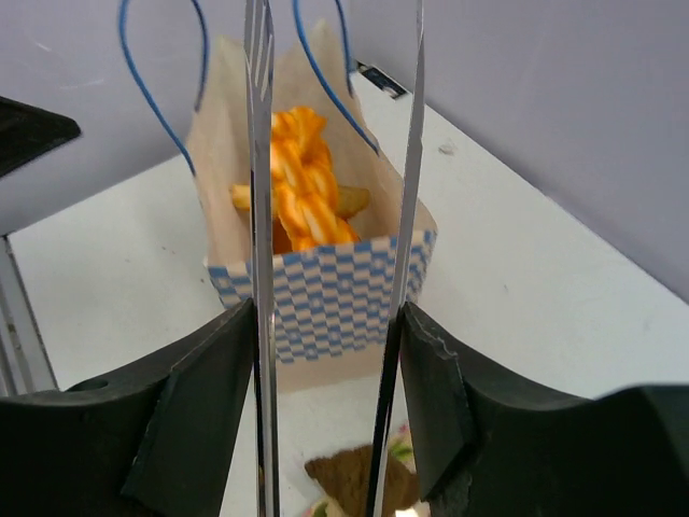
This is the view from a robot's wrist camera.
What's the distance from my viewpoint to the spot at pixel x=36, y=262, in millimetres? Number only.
608

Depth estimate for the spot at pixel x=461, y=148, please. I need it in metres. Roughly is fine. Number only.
0.70

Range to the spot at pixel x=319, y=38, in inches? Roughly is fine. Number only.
16

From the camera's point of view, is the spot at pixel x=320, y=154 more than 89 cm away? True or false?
false

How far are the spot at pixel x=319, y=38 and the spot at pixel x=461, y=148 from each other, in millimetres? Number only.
366

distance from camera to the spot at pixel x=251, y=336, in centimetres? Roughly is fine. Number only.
14

